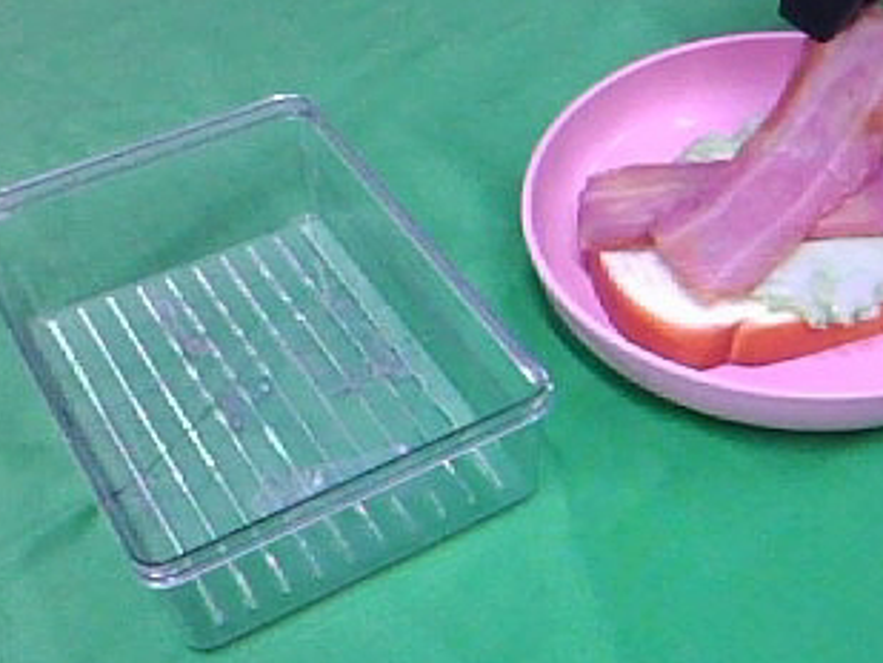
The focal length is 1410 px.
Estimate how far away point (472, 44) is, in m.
0.642
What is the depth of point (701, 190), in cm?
52.1
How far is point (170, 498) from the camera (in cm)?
46.6
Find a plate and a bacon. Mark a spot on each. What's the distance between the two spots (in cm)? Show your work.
Plate: pixel (695, 90), depth ~ 58.2 cm
Bacon: pixel (810, 155), depth ~ 52.1 cm
Offset across the image ~ 5.6 cm
Depth offset = 58.2 - 52.1 = 6.1 cm
Straight-line distance = sqrt(offset across the image**2 + depth offset**2) = sqrt(5.6**2 + 6.1**2) = 8.3 cm
